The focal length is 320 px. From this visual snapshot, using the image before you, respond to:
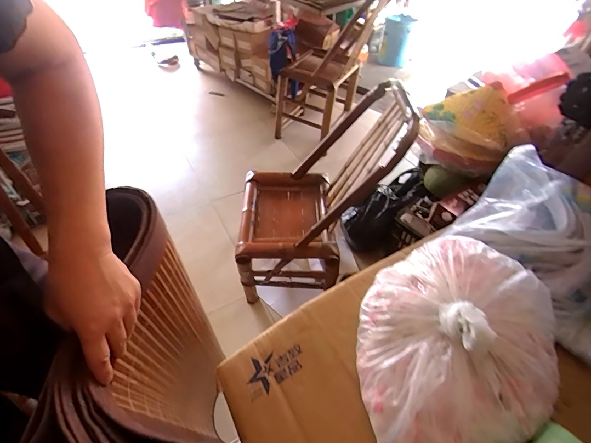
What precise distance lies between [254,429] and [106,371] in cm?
17.5

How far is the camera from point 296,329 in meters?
0.417

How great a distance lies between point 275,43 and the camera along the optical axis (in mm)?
1808

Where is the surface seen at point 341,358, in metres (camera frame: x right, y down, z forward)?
(0.056, 0.166, 0.386)

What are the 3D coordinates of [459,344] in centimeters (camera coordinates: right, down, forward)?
(16.0, 12.0, 31.1)

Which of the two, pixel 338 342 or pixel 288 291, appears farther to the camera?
pixel 288 291

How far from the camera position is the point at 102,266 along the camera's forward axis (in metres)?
0.325

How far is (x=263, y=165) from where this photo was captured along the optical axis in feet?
7.122

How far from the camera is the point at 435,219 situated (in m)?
1.107

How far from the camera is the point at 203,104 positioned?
2658 millimetres

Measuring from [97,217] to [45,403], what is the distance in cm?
17.3

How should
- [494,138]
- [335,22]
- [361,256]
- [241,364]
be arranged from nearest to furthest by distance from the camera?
[241,364], [494,138], [361,256], [335,22]

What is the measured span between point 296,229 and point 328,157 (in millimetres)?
1083

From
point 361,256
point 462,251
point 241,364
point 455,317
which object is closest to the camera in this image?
point 455,317

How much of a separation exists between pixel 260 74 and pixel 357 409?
7.334ft

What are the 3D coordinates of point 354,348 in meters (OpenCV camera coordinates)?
(0.072, 0.155, 0.388)

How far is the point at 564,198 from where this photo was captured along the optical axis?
498 mm

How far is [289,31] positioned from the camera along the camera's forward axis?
1.789 m

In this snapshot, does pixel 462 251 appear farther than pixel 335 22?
No

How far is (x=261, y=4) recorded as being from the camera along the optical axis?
7.932ft

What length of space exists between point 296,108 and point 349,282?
1.707 m

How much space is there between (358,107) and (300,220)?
0.425 meters

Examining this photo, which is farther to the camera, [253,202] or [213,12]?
[213,12]
